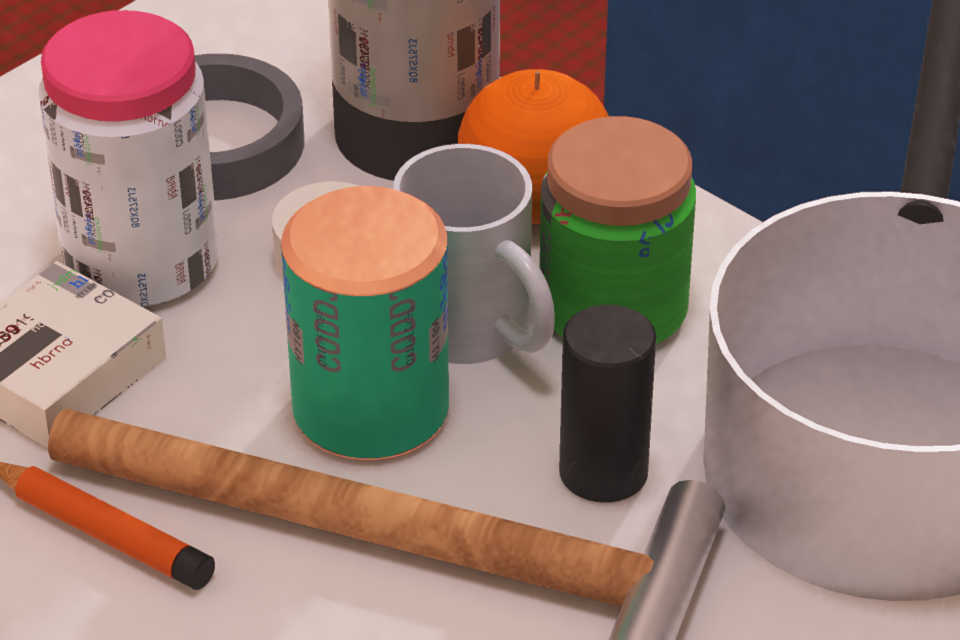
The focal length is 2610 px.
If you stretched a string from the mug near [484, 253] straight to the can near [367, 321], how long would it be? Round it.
9 centimetres.
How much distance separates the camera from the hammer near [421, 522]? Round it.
115 centimetres.
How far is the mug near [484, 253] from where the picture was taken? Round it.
121 centimetres.
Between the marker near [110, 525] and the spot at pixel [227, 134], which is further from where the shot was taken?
The spot at pixel [227, 134].
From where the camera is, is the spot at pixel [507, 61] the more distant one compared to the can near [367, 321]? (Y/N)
Y.
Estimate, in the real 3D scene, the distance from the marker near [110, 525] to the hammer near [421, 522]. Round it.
14 centimetres.
